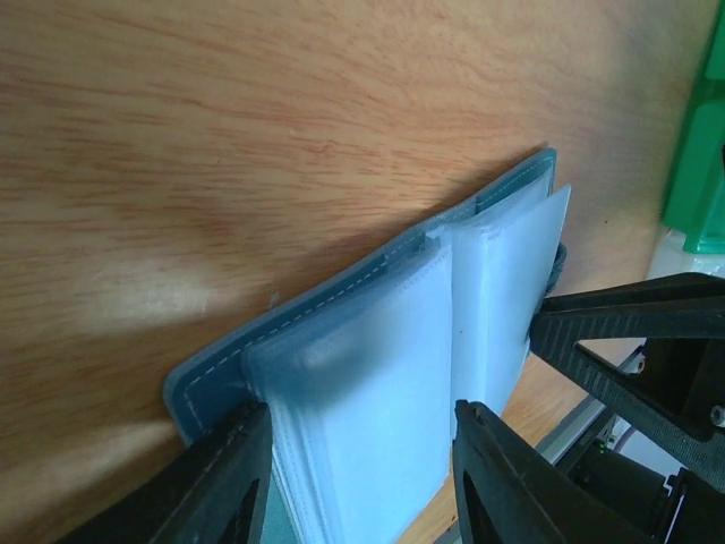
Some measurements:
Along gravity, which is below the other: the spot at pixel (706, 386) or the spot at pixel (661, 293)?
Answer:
spot at pixel (661, 293)
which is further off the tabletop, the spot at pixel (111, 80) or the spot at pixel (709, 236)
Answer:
spot at pixel (709, 236)
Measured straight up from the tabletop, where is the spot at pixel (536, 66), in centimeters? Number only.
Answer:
0
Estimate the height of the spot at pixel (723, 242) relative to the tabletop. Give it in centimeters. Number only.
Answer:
5
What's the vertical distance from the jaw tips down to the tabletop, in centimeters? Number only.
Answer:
2
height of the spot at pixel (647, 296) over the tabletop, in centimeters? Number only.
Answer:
4
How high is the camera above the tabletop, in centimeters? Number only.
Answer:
7
